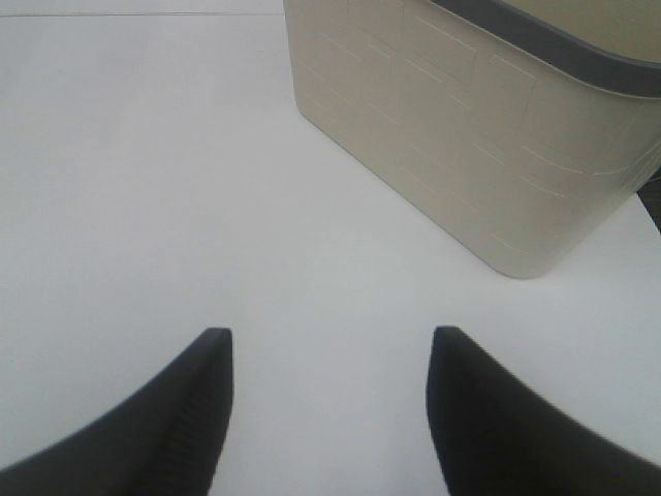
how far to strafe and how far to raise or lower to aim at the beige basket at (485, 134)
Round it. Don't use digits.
four inches right; zero inches up
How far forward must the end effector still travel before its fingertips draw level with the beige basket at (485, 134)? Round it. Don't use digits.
nine inches
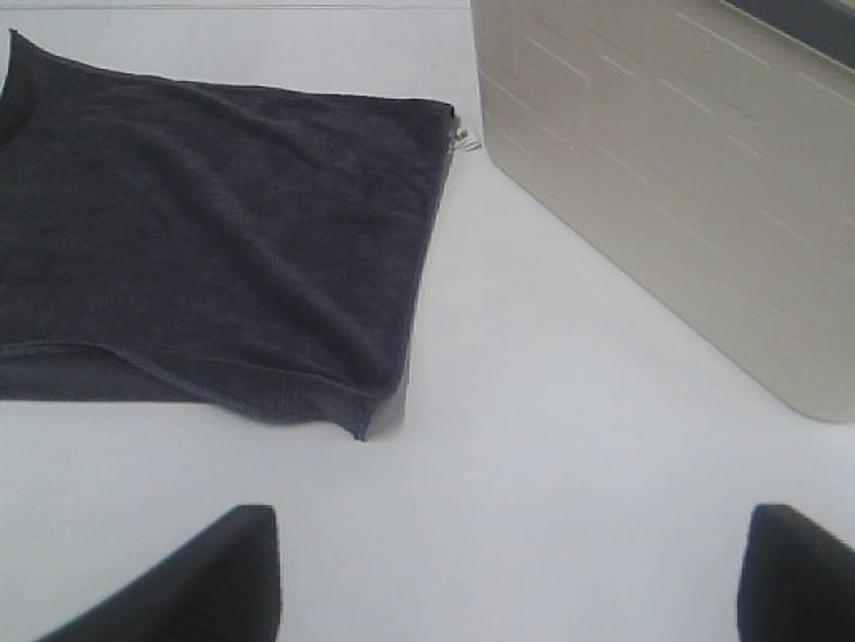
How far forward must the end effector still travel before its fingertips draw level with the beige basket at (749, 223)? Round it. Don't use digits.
ten inches
